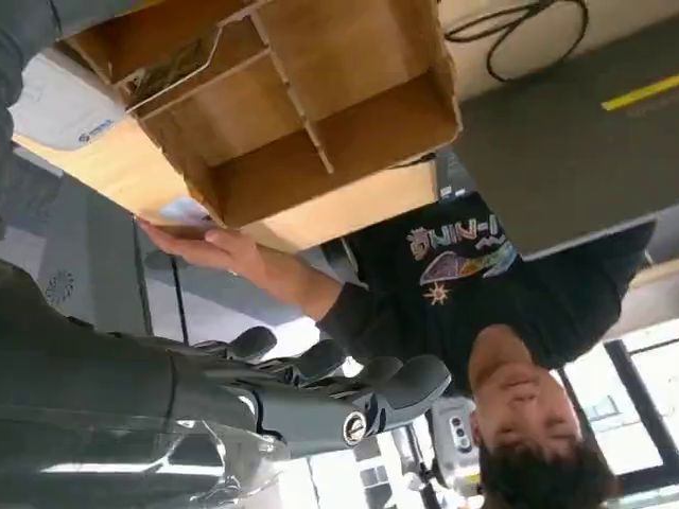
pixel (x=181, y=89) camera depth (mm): 276
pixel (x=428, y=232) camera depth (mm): 949
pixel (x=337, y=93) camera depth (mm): 345
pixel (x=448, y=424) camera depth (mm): 1796
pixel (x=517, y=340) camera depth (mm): 855
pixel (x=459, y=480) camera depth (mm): 1737
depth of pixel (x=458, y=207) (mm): 959
